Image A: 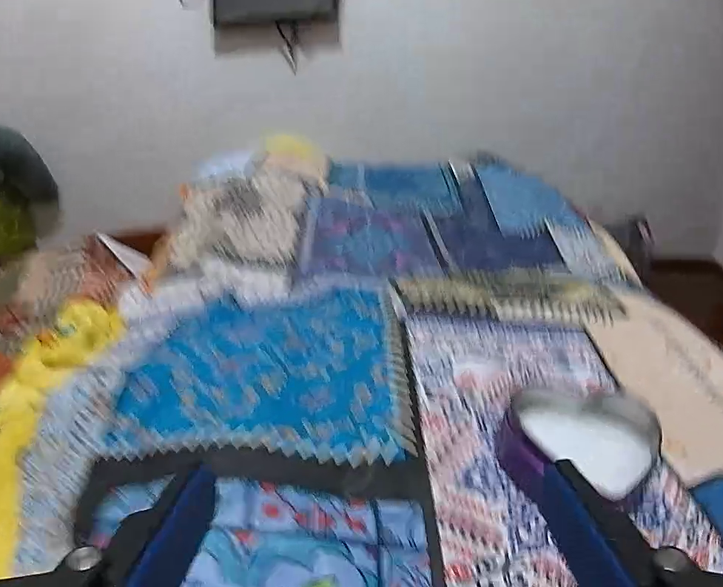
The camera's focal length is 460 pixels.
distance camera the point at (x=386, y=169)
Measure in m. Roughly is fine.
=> Maybe 0.9m.
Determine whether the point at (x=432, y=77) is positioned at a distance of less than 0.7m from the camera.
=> No
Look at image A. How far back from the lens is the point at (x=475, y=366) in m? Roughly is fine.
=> 0.3m from the camera.
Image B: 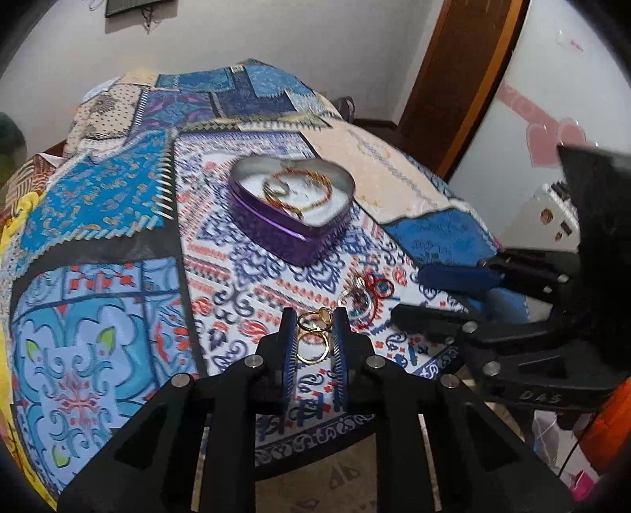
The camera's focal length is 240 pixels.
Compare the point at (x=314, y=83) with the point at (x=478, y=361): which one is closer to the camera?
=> Should be the point at (x=478, y=361).
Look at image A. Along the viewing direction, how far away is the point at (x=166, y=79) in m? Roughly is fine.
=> Its depth is about 1.3m.
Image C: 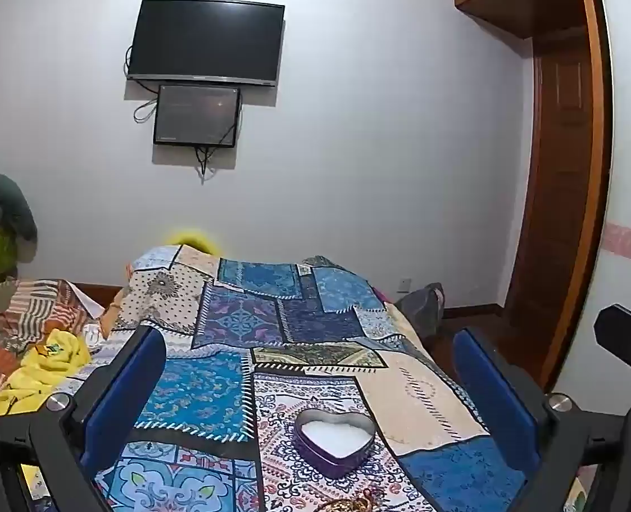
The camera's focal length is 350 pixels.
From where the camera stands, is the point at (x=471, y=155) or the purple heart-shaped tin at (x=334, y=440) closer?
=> Pretty sure it's the purple heart-shaped tin at (x=334, y=440).
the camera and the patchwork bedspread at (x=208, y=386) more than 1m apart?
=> No
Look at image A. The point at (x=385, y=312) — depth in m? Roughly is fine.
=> Its depth is about 0.4m.
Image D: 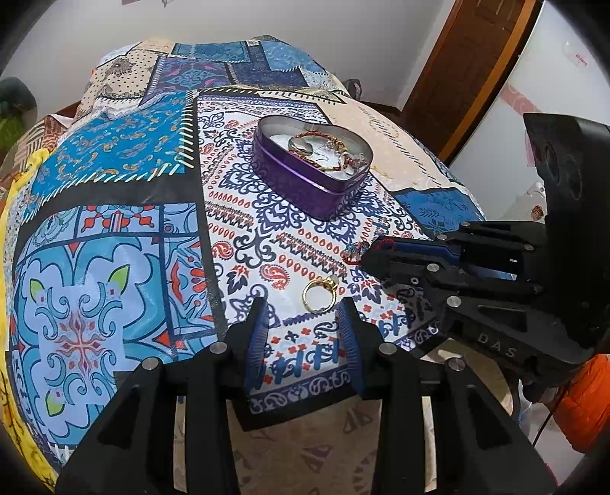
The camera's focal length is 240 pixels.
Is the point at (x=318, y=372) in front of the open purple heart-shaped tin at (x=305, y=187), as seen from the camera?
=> Yes
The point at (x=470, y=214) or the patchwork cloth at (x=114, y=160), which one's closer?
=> The patchwork cloth at (x=114, y=160), by the look of it.
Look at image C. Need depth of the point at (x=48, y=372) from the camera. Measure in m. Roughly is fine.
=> Its depth is about 0.5m.
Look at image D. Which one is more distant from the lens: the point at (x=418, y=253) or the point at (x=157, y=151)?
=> The point at (x=157, y=151) is more distant.
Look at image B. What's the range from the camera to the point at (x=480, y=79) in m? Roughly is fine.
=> Depth: 1.0m.
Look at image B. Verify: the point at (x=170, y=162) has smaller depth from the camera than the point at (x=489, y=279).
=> No
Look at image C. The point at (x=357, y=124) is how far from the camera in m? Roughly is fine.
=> The depth is 1.7m.
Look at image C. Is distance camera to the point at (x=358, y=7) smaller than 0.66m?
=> No
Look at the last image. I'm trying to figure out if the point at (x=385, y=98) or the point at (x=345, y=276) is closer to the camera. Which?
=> The point at (x=345, y=276) is the nearer one.
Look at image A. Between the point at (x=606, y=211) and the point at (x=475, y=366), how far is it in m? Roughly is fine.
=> 1.7m or so.
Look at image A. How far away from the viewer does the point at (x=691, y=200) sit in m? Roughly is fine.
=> 1.6m.
